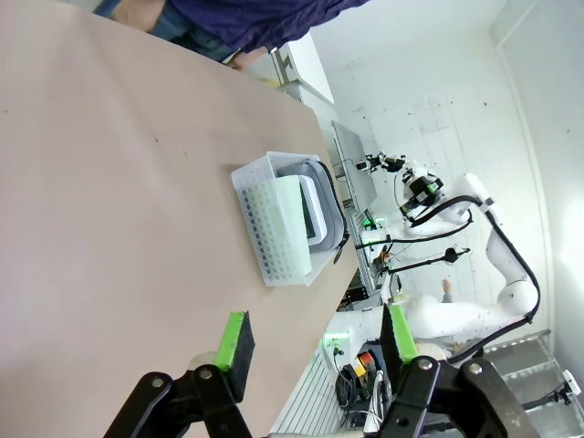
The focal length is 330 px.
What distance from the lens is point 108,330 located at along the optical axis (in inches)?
9.83

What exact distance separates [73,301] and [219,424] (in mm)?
220

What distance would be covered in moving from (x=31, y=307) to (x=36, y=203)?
0.271ft

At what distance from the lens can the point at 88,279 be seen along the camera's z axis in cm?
24.5

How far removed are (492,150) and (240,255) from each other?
300.9cm

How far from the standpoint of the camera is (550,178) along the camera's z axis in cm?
227.7

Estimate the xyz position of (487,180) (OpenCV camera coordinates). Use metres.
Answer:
(1.842, -0.411, 2.722)

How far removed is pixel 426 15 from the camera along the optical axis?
2.319 meters

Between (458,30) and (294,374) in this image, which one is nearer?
(294,374)

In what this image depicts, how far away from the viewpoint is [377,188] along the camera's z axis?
2.979 metres

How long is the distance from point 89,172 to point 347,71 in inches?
126.56

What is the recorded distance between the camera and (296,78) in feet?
4.715

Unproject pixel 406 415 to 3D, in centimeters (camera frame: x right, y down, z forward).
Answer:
(3.0, 5.0, 7.3)

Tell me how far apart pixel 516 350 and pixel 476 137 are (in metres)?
2.398

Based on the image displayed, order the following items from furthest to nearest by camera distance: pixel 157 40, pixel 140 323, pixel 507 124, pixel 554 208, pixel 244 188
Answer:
pixel 507 124 > pixel 554 208 > pixel 244 188 > pixel 157 40 > pixel 140 323

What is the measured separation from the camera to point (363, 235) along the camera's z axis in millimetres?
2114

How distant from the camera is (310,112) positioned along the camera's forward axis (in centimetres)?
105.8

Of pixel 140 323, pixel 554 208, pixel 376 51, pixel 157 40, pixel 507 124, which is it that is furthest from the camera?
pixel 376 51

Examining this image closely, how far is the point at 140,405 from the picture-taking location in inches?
3.11

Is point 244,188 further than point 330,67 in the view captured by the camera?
No

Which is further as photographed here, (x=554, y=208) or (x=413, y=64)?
(x=413, y=64)

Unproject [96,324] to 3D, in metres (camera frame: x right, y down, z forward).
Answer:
(-0.168, 0.086, 0.241)

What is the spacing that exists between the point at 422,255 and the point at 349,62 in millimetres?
2024
